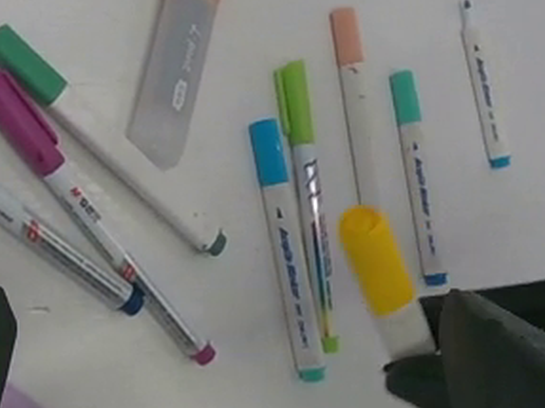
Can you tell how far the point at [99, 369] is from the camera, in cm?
Approx. 27.2 cm.
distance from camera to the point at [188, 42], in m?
Approx. 0.306 m.
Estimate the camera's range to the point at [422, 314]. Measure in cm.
Approx. 19.6 cm.
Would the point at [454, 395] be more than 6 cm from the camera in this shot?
Yes.
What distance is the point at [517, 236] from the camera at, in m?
Approx. 0.498 m.
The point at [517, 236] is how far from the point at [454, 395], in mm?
Approx. 379 mm.
